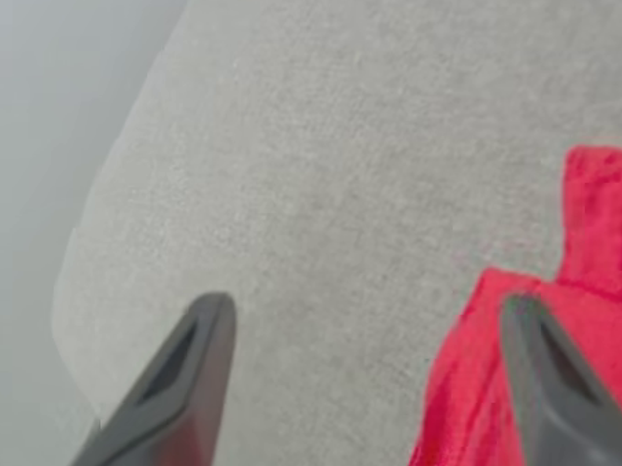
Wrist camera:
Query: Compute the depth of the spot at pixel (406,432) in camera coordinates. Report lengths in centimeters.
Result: ~22.9 cm
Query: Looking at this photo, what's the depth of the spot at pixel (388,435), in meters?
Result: ~0.235 m
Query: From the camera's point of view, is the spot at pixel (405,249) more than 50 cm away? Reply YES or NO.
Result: NO
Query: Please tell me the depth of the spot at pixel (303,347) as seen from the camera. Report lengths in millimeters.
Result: ~286 mm
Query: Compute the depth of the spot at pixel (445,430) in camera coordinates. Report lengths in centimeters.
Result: ~17.0 cm
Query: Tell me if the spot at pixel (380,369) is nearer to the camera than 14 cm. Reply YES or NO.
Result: NO
